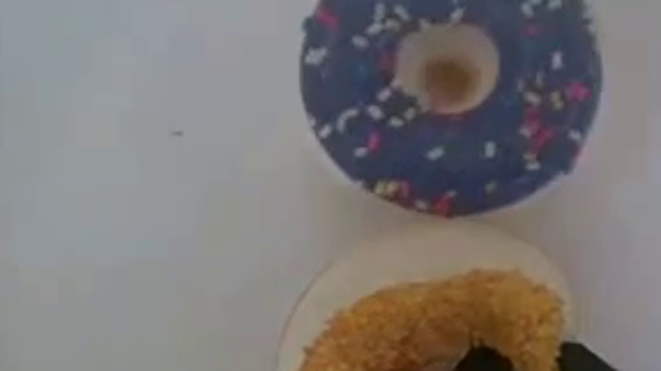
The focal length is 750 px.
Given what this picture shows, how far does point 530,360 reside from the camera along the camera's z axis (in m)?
0.095

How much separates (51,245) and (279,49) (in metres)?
0.051

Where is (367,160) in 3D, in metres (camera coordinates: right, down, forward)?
(0.006, -0.004, 0.115)

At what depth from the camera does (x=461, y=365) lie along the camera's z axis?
0.095m

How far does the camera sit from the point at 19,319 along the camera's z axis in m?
0.132

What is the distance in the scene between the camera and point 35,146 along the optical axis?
13.8cm

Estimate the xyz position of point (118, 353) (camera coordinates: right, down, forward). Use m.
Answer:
(-0.034, 0.028, 0.130)

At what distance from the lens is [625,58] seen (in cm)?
12.3

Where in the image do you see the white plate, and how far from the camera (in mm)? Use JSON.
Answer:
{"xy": [5, 155], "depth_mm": 137}

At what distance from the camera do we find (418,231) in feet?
0.395

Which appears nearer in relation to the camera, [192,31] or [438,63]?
[438,63]

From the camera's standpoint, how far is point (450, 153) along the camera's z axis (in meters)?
0.113

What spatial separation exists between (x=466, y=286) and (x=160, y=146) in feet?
0.204

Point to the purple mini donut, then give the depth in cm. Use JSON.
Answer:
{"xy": [452, 65], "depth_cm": 11.6}

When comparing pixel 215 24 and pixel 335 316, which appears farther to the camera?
pixel 215 24

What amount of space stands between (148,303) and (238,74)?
42 mm

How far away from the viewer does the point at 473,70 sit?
0.379ft

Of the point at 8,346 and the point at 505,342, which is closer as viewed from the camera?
the point at 505,342
